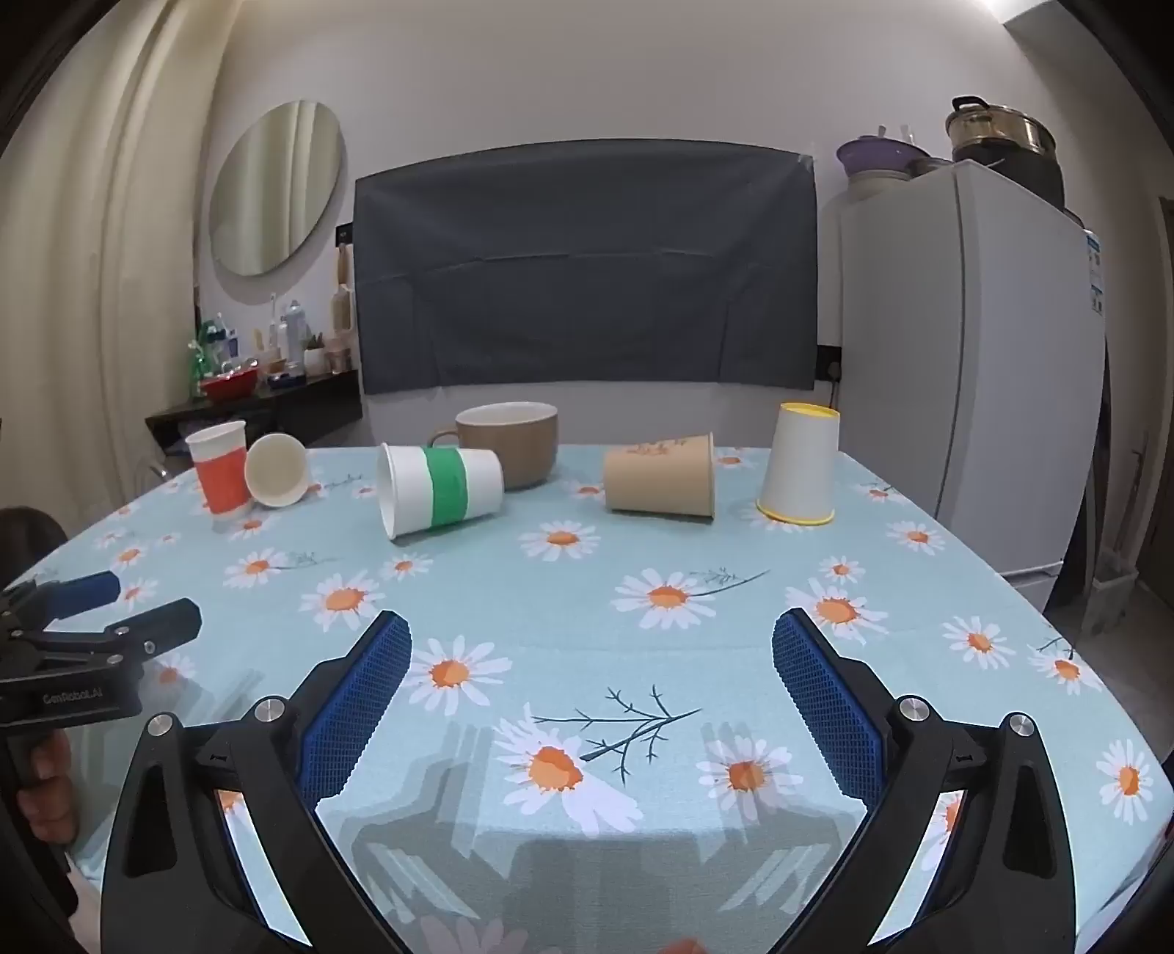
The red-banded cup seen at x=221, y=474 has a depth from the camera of 13 in.
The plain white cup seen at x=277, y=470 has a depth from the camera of 15 in.
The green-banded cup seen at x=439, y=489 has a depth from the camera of 13 in.
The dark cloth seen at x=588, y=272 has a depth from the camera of 37 in.
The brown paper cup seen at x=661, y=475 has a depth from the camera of 13 in.
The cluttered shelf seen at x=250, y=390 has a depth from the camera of 35 in.
